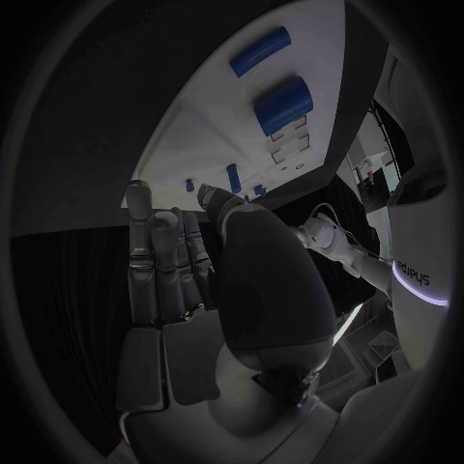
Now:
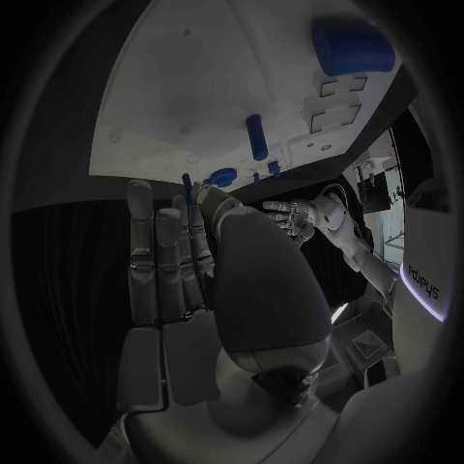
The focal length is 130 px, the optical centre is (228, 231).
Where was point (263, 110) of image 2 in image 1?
[237, 159]
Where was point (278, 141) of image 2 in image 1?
[257, 171]
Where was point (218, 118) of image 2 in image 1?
[206, 171]
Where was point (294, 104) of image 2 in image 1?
[258, 148]
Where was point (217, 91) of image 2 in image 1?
[201, 158]
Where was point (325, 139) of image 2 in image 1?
[295, 161]
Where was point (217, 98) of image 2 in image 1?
[202, 161]
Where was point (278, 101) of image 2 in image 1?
[245, 151]
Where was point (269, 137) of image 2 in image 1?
[247, 172]
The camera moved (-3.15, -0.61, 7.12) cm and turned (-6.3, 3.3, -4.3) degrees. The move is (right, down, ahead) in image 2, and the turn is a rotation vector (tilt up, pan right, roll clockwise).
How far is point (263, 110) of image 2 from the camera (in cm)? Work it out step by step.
In image 1: (237, 159)
Lens distortion: too large to triangulate
Estimated depth ≈ 12.3 cm
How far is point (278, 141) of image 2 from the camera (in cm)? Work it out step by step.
In image 1: (257, 171)
Lens distortion: too large to triangulate
Estimated depth ≈ 19.3 cm
